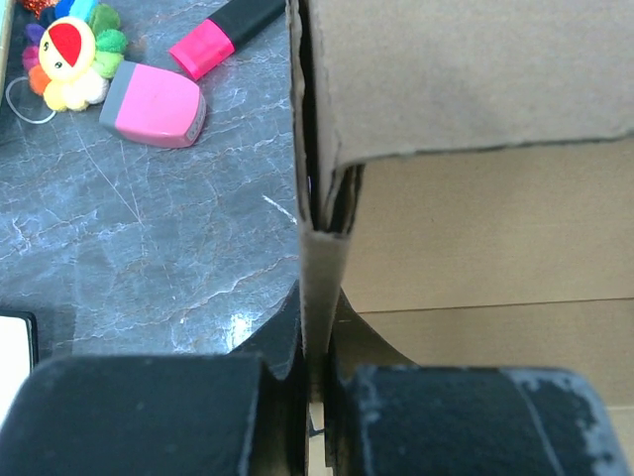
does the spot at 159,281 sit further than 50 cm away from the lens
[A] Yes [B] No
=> [B] No
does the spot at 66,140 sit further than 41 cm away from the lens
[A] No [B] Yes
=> [A] No
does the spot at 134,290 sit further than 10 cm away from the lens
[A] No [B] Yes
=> [B] Yes
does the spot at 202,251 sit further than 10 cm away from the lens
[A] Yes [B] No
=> [A] Yes
